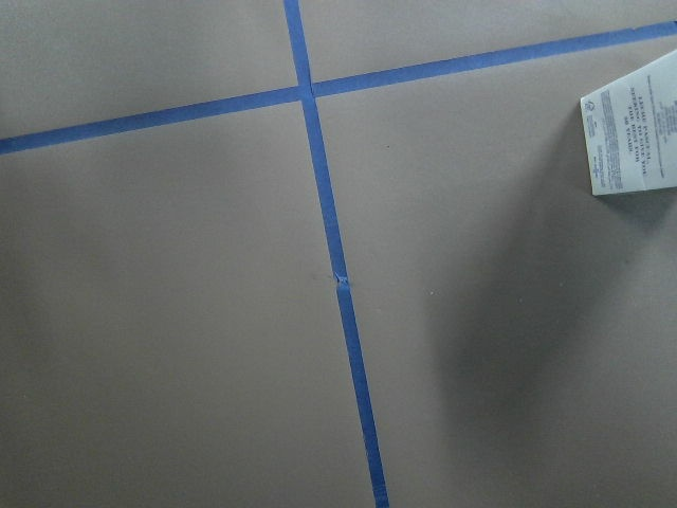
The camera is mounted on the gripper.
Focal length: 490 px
Operator: Q: distance between the surface at (381, 189) and the surface at (424, 422) (cm)? Round it.
Robot: 17 centimeters
Operator: What's the range from the camera to the surface at (108, 166) (cm)? Round it.
Robot: 34 centimeters
Operator: How far would I have to move to get from the surface at (398, 365) to the surface at (108, 166) in a straight line (cm)? Round it.
Robot: 25 centimeters
Operator: Tell me if the surface at (4, 416) is beyond 60 centimeters from the camera. (yes/no)
Robot: No
Operator: How far are the surface at (476, 412) and the surface at (4, 416) from each other (cm)? Round it.
Robot: 34 centimeters
Operator: Give me the depth of the surface at (476, 412). (in cm) Round it.
Robot: 36 centimeters
Operator: Find out if the surface at (424, 422) is farther than 50 centimeters from the camera
(yes/no)
Robot: No
